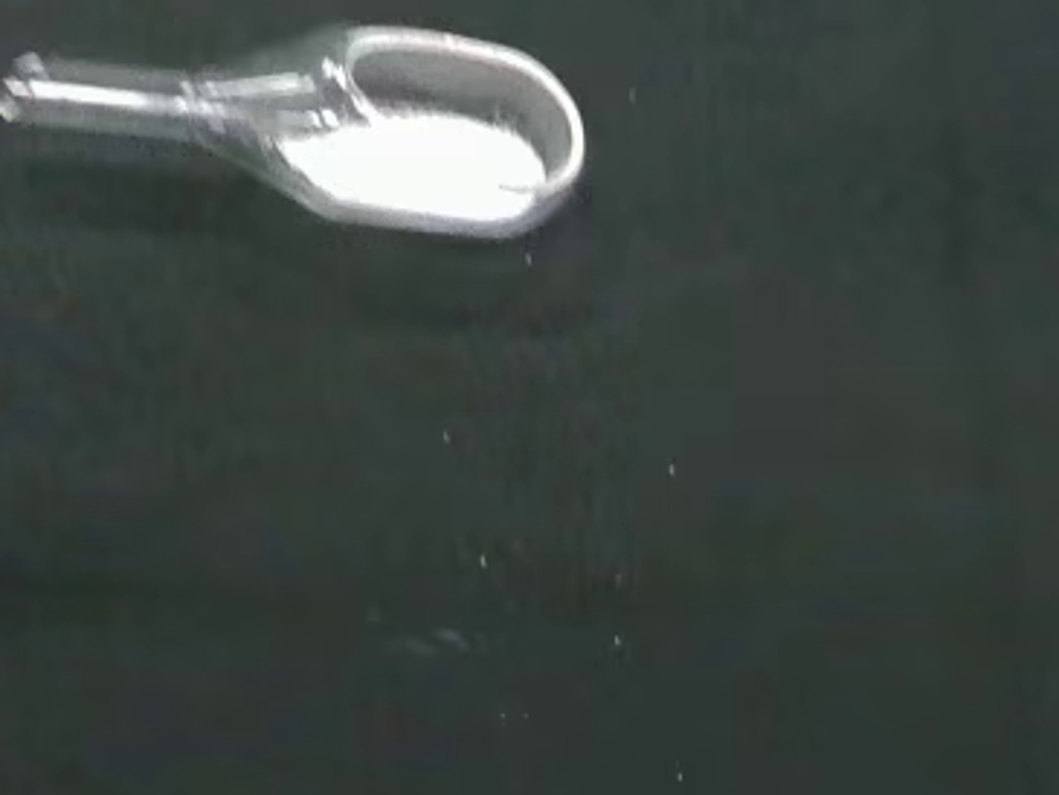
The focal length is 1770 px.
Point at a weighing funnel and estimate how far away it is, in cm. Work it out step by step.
Position in the image: (416, 146)
Edge pixels: (2, 85), (584, 149)
Apparent span = √((584 − 2)² + (149 − 85)²) = 586 px
Real span ≈ 11.1 cm
Depth = focal length × real span / apparent span = 1770 × 11.1 / 586 = 33.5 cm
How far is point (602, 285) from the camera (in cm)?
33.2
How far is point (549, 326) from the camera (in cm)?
32.6
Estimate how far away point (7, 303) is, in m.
0.32
